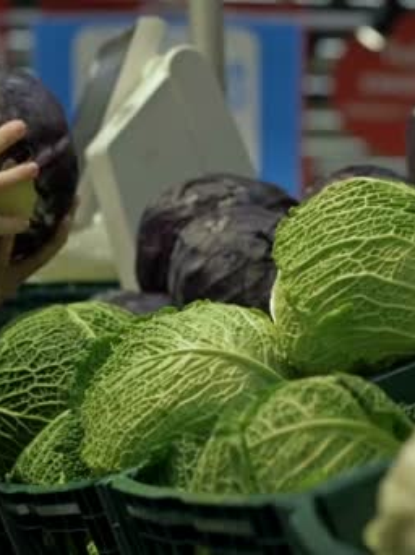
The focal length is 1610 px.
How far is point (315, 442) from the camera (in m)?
1.547
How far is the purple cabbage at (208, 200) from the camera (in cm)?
300.0
